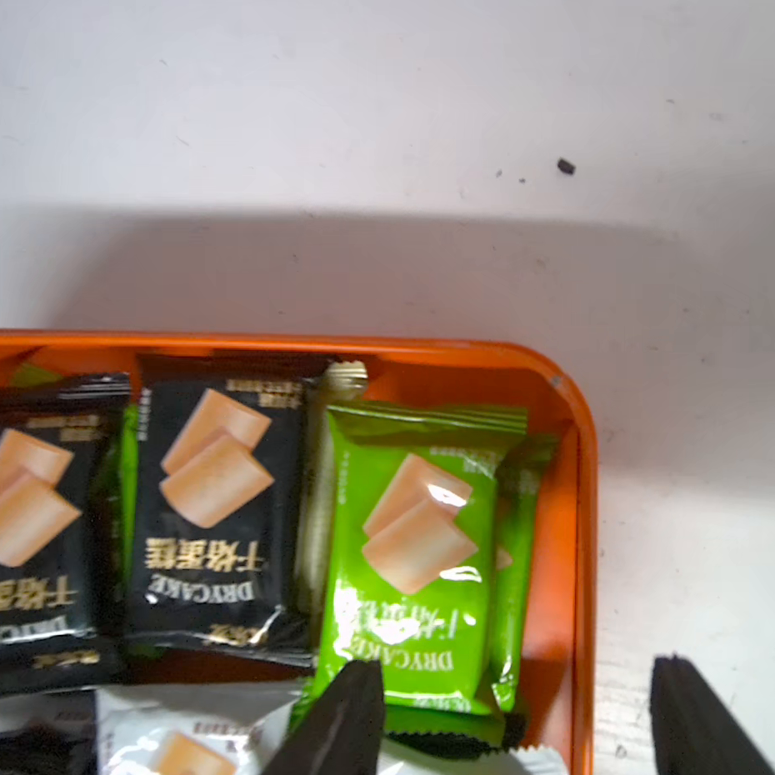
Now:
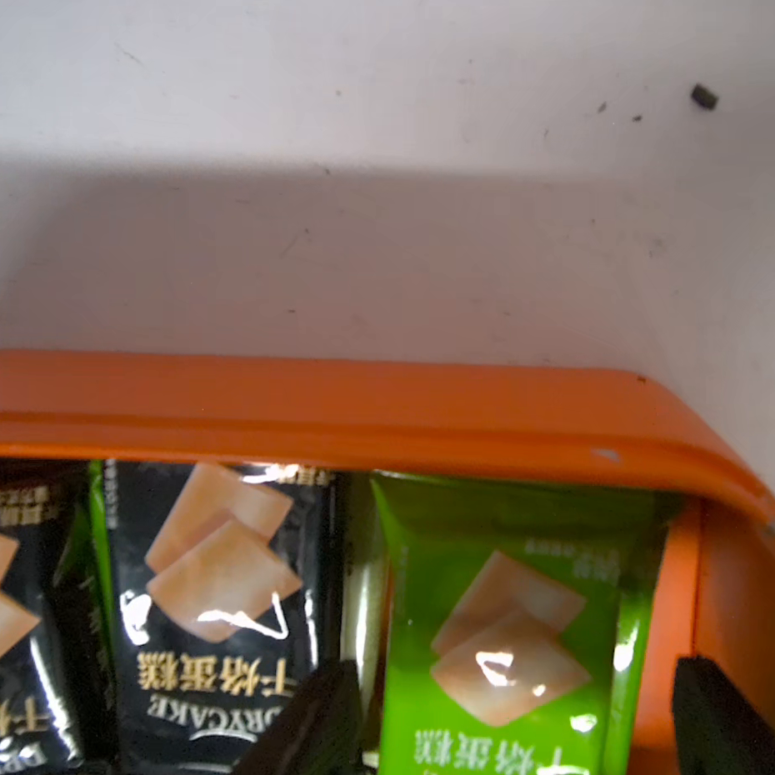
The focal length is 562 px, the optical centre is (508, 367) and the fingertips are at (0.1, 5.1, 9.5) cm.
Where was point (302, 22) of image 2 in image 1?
[300, 119]
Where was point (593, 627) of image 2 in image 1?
[478, 510]
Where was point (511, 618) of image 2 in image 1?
[421, 505]
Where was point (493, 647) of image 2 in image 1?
[407, 528]
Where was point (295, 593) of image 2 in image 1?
[268, 488]
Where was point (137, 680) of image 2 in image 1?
[145, 561]
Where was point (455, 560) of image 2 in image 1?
[381, 462]
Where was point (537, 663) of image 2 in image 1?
[439, 540]
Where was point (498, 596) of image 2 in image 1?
[412, 488]
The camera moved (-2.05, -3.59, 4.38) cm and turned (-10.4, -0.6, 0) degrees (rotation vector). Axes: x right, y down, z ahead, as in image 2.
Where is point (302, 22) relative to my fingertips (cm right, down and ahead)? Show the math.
In image 1: (300, 119)
Lens distortion: small, but non-square pixels can throw off triangulation
Estimated depth ≈ 11.4 cm
Right of the camera ≈ -4.2 cm
Down from the camera ≈ -6.6 cm
From the fingertips = (right, down, depth) - fingertips = (-4.2, -6.6, 11.4) - (0.1, 5.1, 9.5) = (-4.3, -11.7, 1.9) cm
Between the fingers? no
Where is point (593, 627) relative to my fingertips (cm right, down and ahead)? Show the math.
In image 1: (478, 510)
Lens distortion: small
With the camera's turn undone = (478, 510) rotated by (10.4, 0.6, 0) degrees = (485, 405)
Parallax in y = 405 - 627 = -222 px
Pixels from centre = 405 - 367 = 38 px
Depth = (focal length · move down - pixels from centre · move ahead) / parallax = (562 · (-3.59) - 38 · 4.38) / (-222) = (-2017.58 - 166.44) / (-222) = -2184.02 / (-222) = 9.8 cm
Right of the camera ≈ 1.5 cm
Down from the camera ≈ 4.3 cm
From the fingertips = (right, down, depth) - fingertips = (1.5, 4.3, 9.8) - (0.1, 5.1, 9.5) = (1.4, -0.8, 0.3) cm
Between the fingers? maybe
